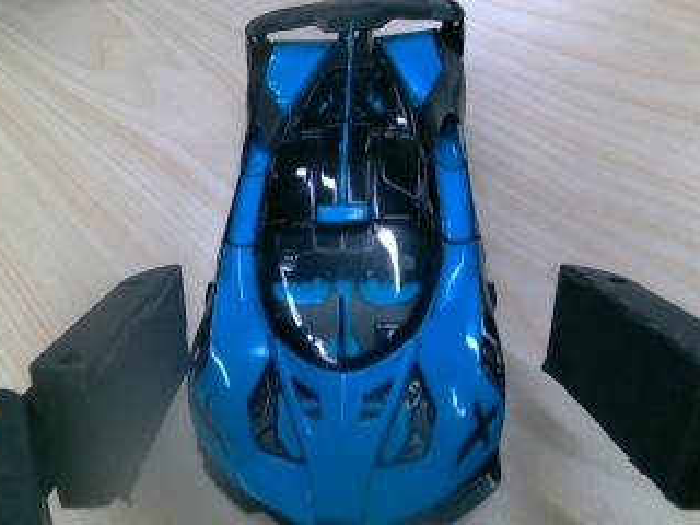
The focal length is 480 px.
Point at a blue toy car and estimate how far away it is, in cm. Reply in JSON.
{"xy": [346, 383], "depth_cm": 9.9}
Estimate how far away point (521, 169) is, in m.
0.153
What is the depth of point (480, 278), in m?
0.108
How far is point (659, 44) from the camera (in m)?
0.174
